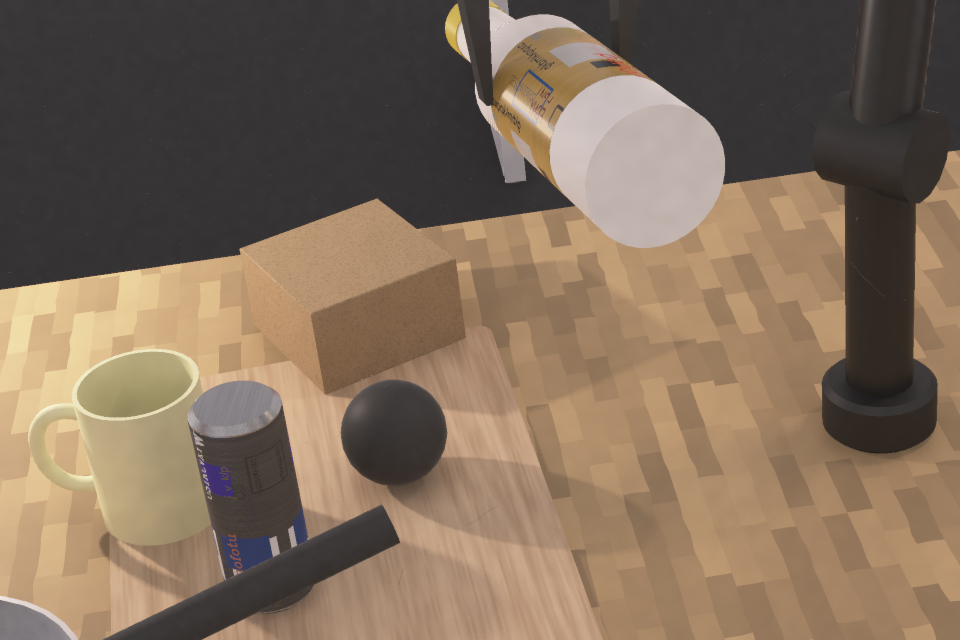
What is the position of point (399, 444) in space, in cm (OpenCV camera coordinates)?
(-4.9, 7.6, 115.5)

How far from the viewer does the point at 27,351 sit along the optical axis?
4.557ft

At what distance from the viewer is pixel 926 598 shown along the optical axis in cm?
105.8

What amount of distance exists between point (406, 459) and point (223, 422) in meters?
0.16

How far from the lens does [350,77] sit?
380.7 centimetres

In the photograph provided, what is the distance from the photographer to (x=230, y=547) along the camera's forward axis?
42.38 inches

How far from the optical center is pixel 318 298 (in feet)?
4.18

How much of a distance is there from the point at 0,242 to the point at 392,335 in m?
2.21

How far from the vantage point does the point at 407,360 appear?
1.32m

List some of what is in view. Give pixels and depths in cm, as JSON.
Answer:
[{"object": "ball", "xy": [393, 432], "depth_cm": 115.4}, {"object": "box", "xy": [353, 294], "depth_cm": 127.4}]

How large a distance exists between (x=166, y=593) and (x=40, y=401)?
0.26 m

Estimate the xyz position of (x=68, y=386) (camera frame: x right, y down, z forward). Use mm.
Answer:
(-292, 47, 1342)

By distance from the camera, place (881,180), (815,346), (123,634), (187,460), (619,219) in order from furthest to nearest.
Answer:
(815,346)
(187,460)
(881,180)
(123,634)
(619,219)

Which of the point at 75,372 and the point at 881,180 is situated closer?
the point at 881,180

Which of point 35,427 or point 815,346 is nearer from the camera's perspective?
point 35,427

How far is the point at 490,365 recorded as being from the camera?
130.3 centimetres

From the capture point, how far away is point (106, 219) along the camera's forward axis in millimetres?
3392

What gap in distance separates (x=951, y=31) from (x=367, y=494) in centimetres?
277.0
